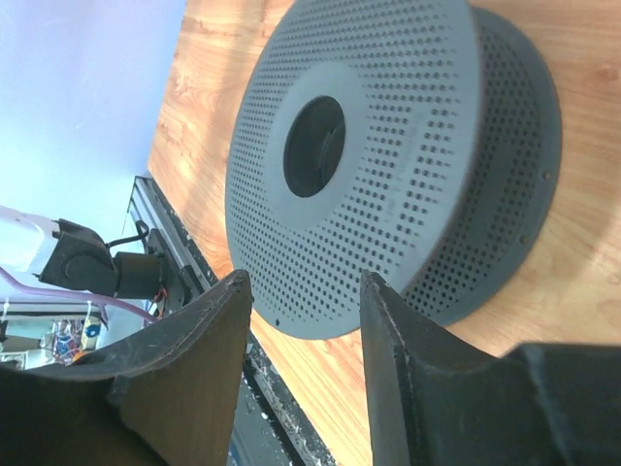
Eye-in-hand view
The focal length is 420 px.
> What distance separates the point at 54,223 from the point at 29,38 (cm)?
About 34.0 centimeters.
> Estimate, in the real 3D scene, the distance from the point at 204,130 to the point at 498,266. (in cm)
About 44.6 centimeters.
> How far away does the point at 204,130 sit from the point where this was shot (cm)?
About 54.6 centimeters.
